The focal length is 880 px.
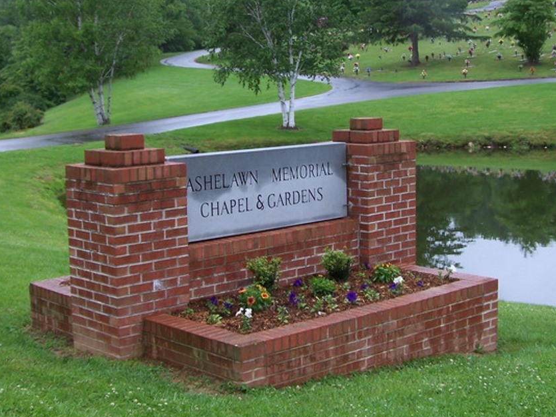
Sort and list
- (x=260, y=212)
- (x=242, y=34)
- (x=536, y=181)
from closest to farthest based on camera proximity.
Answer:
(x=260, y=212) < (x=536, y=181) < (x=242, y=34)

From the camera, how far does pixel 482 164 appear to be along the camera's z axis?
29.9 meters

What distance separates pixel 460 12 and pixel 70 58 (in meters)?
33.7

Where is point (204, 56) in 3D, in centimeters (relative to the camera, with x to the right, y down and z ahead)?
(-573, -1181, 6827)

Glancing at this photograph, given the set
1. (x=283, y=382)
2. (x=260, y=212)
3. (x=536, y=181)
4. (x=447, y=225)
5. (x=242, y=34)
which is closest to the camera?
(x=283, y=382)

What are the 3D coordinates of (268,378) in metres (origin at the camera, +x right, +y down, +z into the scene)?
(-0.07, 1.22, 6.34)

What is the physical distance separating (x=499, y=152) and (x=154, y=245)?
2710 centimetres

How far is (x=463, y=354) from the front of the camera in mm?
7854

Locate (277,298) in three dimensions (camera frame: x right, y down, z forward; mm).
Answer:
(-6, 784, 7643)

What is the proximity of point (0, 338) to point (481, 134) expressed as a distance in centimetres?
2857

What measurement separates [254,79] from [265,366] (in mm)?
27296

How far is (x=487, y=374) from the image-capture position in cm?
668

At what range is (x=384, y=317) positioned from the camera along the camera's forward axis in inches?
281

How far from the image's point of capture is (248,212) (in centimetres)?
795

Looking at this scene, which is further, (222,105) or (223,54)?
(222,105)

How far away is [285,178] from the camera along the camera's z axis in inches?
325

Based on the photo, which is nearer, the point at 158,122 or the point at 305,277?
the point at 305,277

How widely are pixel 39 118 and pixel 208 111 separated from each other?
1206 centimetres

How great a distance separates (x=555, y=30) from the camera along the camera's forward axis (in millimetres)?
68097

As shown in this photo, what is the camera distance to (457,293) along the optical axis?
307 inches

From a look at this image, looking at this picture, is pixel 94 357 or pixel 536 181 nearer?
pixel 94 357

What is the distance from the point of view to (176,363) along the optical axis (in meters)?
6.76

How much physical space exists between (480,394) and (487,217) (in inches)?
632
